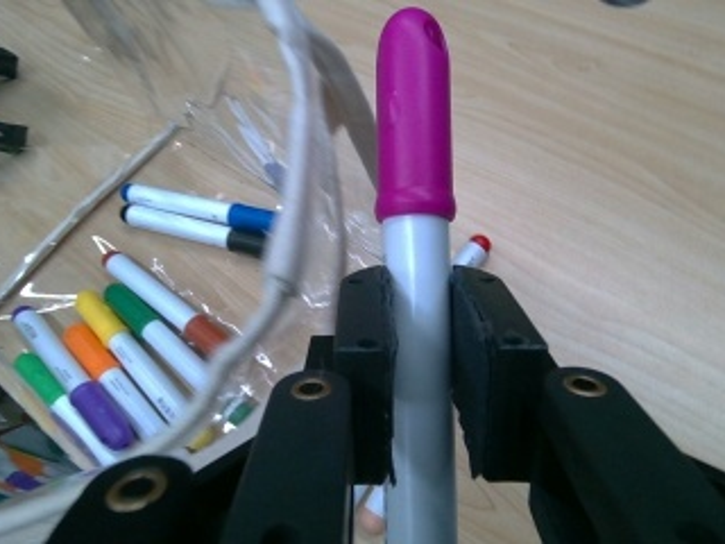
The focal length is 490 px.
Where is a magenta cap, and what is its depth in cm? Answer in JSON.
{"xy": [413, 191], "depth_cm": 10.5}
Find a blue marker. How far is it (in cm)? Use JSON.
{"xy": [248, 218], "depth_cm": 32.2}
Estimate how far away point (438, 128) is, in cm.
11.1
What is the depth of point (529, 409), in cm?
7.6
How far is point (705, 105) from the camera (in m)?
0.339
